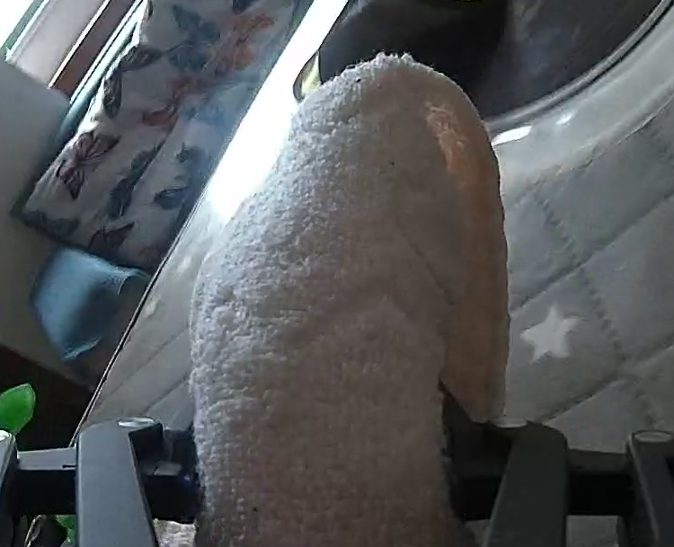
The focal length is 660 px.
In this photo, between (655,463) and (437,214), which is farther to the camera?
(437,214)

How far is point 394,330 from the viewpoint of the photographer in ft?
0.342

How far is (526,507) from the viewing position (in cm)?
7.3

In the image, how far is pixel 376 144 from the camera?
12.1 centimetres

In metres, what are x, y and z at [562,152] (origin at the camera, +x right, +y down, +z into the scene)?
(0.101, -0.053, 0.285)

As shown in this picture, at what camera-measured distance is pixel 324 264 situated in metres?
0.107

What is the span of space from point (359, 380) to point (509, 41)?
12.54 inches

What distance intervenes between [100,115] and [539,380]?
1.713m

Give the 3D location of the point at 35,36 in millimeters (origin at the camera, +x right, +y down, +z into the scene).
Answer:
(-1197, -930, 2351)

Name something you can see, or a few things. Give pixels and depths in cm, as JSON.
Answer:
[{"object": "towel", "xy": [354, 294], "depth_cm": 10.5}]

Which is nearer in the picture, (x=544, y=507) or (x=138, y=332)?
(x=544, y=507)

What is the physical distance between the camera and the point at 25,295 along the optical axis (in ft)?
6.179

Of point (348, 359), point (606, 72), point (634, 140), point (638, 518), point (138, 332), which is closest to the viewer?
point (638, 518)

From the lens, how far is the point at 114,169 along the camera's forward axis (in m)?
1.706

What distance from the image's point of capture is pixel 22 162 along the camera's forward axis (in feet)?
6.014

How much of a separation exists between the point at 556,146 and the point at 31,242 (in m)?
1.884

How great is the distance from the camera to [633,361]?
0.688ft
